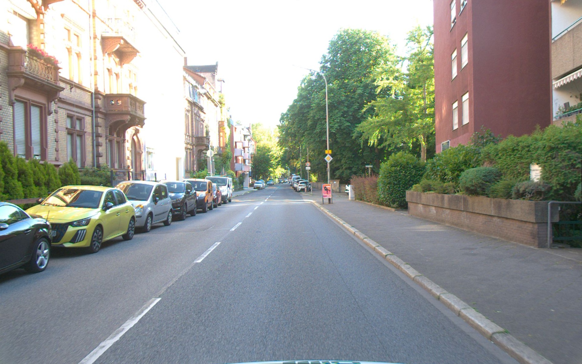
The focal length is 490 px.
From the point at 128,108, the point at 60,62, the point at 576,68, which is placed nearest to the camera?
the point at 576,68

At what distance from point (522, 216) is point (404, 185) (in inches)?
480

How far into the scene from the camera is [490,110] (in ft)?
74.7

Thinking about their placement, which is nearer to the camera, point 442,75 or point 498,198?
point 498,198

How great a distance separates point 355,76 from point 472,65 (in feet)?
109

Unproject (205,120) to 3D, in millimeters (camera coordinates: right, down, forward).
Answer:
(-11549, -7146, 62824)

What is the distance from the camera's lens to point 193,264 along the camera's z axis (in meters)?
9.05

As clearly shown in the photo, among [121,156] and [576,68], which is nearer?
[576,68]

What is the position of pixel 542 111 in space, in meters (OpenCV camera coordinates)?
(11.28, -2.93, 22.41)

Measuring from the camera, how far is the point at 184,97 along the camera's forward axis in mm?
48509

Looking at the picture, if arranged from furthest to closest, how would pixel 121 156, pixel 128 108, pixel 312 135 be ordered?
pixel 312 135 > pixel 121 156 > pixel 128 108

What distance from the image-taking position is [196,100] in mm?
55253

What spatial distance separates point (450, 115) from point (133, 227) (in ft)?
69.8

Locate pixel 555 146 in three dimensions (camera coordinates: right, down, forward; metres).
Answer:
(5.40, -0.65, 10.16)

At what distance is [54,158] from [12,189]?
228 inches

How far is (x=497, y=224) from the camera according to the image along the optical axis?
11.9m

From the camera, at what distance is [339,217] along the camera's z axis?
20.3 meters

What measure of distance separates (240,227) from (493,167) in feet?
26.1

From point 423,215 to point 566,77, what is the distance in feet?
22.7

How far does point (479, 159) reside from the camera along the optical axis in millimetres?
14000

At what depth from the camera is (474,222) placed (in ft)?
43.6

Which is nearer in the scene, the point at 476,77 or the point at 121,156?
the point at 476,77

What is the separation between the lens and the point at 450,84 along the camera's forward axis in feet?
95.4
